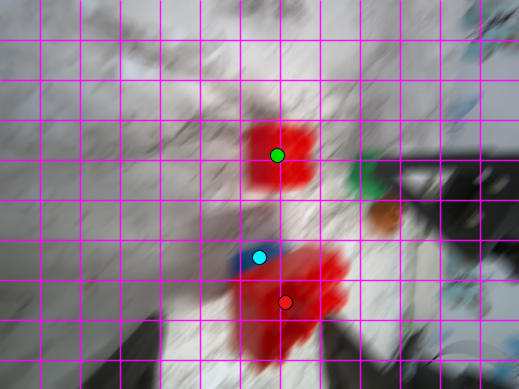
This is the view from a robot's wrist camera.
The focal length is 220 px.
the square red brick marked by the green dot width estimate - 3.4 centimetres
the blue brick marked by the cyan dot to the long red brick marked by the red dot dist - 3.3 centimetres
